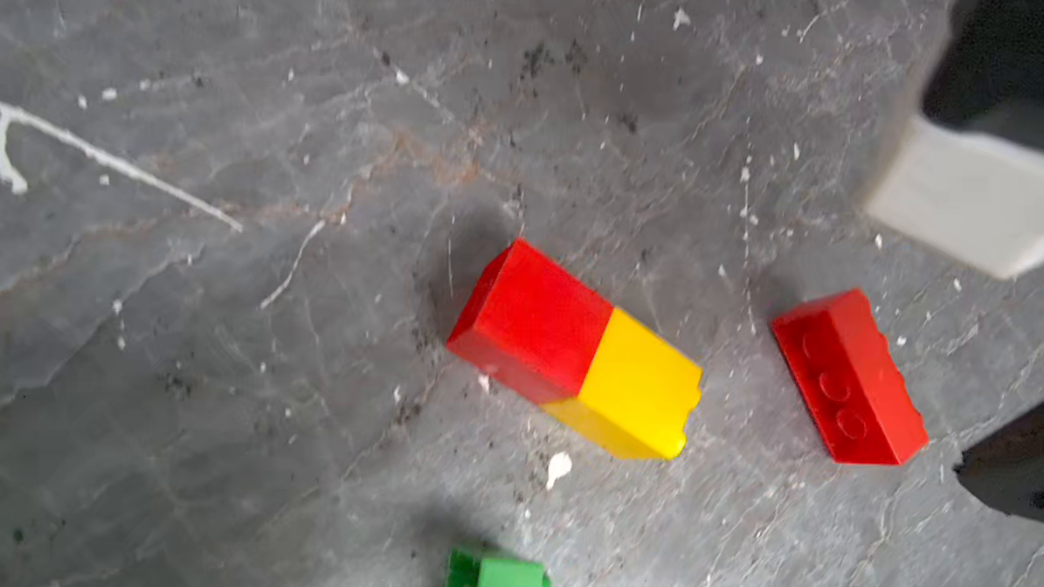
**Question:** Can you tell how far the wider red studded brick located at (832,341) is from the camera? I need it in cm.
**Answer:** Approximately 23.6 cm

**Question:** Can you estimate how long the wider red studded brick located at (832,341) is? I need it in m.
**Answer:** Approximately 0.068 m

